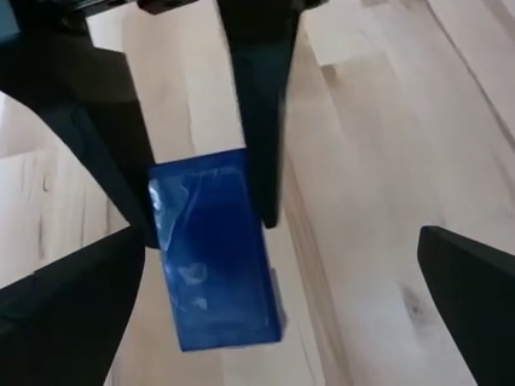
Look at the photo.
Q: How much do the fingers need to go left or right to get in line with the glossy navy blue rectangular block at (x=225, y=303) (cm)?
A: 1.7 cm to the left.
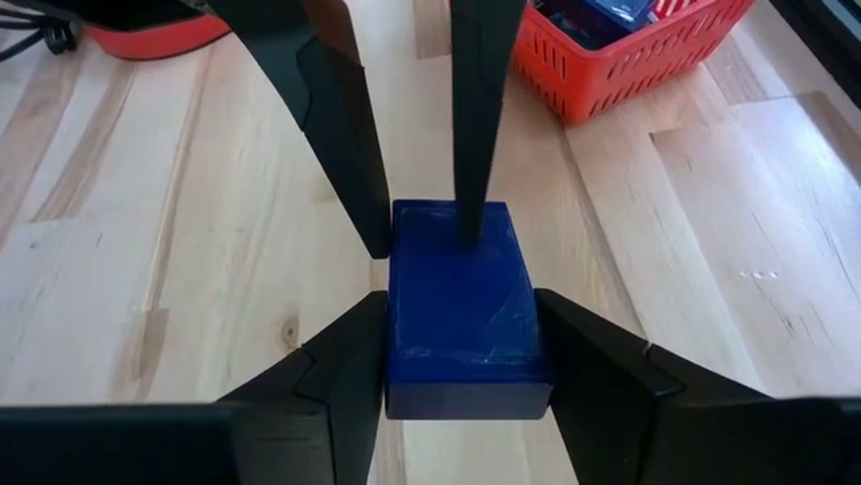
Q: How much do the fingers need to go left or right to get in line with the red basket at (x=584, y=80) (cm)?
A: 5.8 cm to the right.
